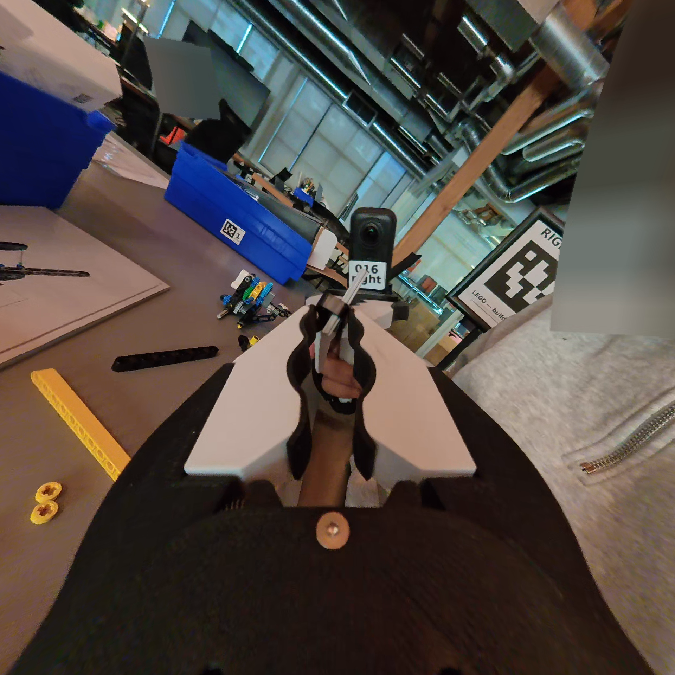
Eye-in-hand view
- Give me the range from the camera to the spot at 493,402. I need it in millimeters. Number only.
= 240
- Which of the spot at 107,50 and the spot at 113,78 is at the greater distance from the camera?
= spot at 107,50
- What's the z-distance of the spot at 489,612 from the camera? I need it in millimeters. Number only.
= 41
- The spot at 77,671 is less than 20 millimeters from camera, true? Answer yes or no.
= no
